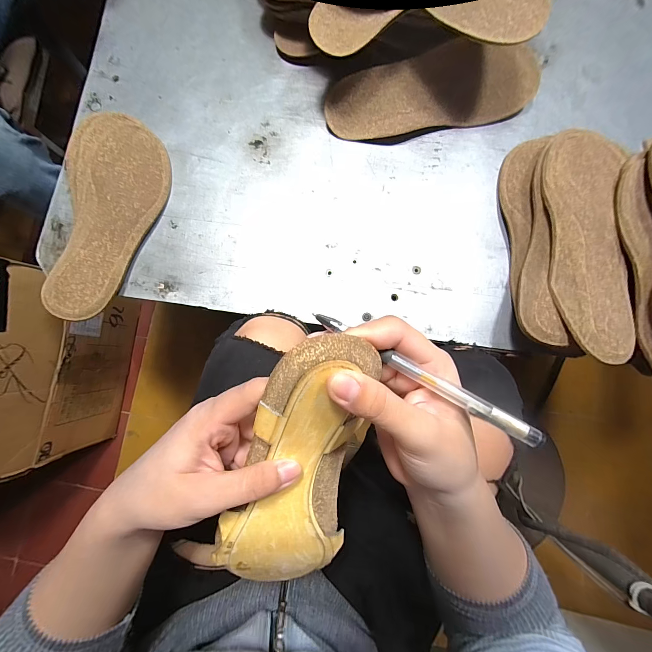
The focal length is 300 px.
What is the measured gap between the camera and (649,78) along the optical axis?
15.48 inches

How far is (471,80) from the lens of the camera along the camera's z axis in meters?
0.367

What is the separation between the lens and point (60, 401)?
575 mm

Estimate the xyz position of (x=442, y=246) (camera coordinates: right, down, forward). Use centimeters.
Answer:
(14.4, -9.9, 37.3)

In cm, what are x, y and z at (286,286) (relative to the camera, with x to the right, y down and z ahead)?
(-4.9, -4.8, 36.6)

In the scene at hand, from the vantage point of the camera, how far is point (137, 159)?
0.356 meters

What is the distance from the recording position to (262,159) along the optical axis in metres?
0.381

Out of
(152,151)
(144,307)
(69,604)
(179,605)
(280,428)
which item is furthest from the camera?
(144,307)

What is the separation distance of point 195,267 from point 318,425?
10.91 inches

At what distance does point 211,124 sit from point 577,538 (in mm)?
811

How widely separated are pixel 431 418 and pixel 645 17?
641 mm

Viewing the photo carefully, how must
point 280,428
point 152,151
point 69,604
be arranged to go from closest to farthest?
point 280,428 → point 69,604 → point 152,151

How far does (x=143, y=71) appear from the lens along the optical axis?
0.395m

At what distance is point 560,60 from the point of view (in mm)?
398

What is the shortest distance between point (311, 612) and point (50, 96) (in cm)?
103.5

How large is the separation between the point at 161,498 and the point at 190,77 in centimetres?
49.4

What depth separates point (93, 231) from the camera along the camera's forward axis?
1.103 feet

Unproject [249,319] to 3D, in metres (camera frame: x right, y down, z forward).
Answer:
(-0.086, -0.008, 0.332)

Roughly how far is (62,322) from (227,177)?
45.3 cm

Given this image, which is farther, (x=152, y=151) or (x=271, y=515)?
(x=152, y=151)

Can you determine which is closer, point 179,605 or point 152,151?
point 179,605

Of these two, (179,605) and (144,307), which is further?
(144,307)

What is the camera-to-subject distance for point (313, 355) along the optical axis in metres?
0.150
